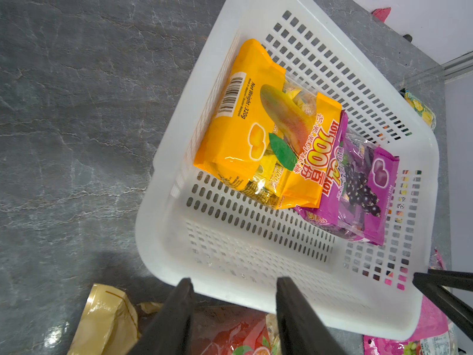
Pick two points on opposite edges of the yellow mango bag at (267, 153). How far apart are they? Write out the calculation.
Actual span ≈ 13.5 cm
Edges: (250, 197), (296, 84)
Span in the image = √((296 - 250)² + (197 - 84)²) = 122 px
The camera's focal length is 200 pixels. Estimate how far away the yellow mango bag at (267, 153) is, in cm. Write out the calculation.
Distance = focal length · actual span / span in the image = 200 · 13.5 / 122 = 22.1 cm
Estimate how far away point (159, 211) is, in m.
0.131
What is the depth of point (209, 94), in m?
0.150
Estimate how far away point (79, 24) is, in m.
0.204
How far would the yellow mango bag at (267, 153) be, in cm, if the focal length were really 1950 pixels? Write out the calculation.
Distance = focal length · actual span / span in the image = 1950 · 13.5 / 122 = 215.8 cm
